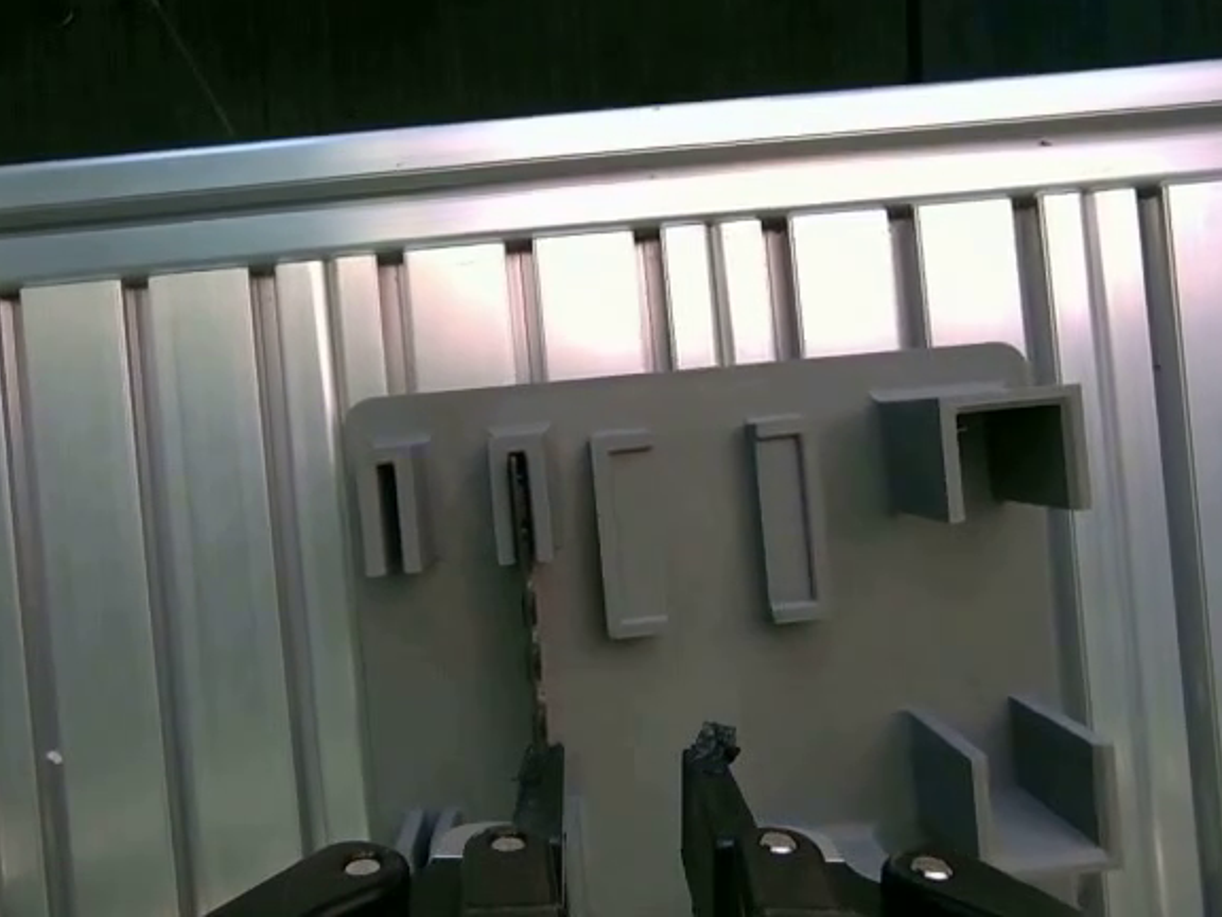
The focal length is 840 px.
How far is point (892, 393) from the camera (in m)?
0.253
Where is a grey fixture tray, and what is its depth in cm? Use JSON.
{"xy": [762, 565], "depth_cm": 24.9}
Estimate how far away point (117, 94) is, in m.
1.056
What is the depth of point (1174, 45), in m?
1.076
